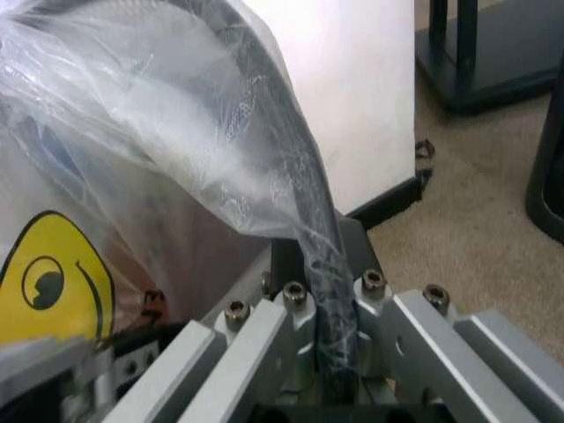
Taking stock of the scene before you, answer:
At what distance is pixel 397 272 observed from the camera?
20.79 inches

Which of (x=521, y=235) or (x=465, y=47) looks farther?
(x=465, y=47)

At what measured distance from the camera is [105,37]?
11.6 cm

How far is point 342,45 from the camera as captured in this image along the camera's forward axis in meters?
0.442

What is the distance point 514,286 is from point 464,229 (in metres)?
0.114

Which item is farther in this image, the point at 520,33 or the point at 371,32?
the point at 520,33

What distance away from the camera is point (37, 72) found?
121mm

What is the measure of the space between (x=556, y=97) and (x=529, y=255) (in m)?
0.187

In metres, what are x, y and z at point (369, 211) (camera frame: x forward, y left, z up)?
(0.588, -0.186, 0.004)

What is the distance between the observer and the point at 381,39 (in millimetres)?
455

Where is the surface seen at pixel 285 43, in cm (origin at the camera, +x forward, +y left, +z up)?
(41.9, -0.8, 18.8)

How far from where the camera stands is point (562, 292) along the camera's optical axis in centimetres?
41.5

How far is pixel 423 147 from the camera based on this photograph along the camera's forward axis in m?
0.707

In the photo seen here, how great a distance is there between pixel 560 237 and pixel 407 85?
30.4 cm

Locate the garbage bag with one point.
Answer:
[176, 132]

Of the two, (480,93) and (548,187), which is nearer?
(548,187)

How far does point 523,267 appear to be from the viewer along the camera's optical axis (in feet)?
1.497

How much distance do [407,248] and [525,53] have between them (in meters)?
0.552
